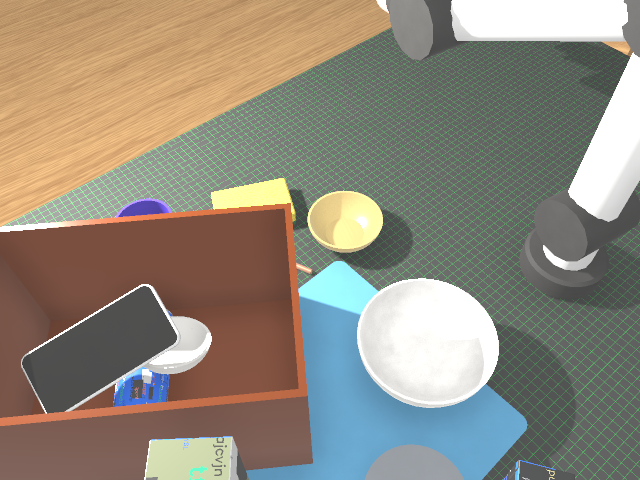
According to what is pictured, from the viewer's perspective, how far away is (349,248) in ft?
2.337

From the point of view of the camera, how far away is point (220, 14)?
2.215m

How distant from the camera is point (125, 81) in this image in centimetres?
197.4

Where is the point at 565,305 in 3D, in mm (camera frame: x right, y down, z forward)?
(293, 78, 697)

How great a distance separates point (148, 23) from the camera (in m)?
2.185

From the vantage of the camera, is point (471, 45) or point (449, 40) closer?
point (449, 40)

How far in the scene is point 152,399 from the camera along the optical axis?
579mm

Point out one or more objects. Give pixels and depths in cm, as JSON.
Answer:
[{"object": "bowl", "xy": [427, 342], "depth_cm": 66.4}]

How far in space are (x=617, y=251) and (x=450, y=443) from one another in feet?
1.131

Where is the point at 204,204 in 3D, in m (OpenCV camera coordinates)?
(-0.159, -0.049, 0.803)

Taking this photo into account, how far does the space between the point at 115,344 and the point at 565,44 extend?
0.889m

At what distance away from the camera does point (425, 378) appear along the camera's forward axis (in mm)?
637

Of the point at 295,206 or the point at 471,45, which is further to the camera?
the point at 471,45

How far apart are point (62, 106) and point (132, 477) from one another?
1.626m

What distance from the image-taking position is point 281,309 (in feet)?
2.279

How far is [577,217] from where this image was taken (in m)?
0.606

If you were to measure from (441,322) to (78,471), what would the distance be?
1.320 ft
